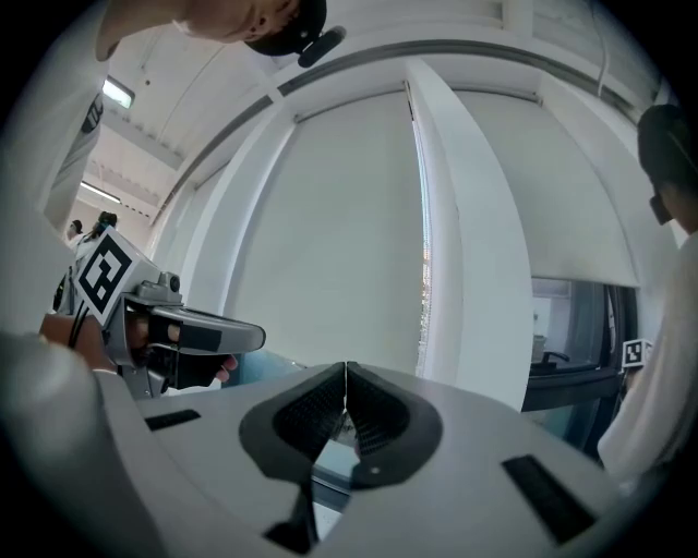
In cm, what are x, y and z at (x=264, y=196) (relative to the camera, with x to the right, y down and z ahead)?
(-42.9, -41.3, 70.8)

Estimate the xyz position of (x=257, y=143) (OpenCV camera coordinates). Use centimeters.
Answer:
(-53.2, -78.2, 70.3)

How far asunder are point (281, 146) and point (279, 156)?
4.65 inches

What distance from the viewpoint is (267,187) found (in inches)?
28.41

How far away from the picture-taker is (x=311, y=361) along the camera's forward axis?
42.3 centimetres

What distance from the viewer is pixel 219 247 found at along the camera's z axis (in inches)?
24.84

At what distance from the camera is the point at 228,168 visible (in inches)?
27.83

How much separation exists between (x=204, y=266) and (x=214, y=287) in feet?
0.337

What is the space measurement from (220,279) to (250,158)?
0.658m

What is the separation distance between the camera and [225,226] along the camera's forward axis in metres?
0.641

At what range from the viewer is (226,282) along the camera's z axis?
65.2cm

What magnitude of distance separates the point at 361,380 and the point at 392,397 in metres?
0.024

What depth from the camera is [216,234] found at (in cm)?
61.3

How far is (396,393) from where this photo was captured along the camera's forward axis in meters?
0.066

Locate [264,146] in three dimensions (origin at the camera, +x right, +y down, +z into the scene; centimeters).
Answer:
(-50.7, -78.2, 74.0)

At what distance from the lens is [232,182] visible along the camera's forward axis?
638mm
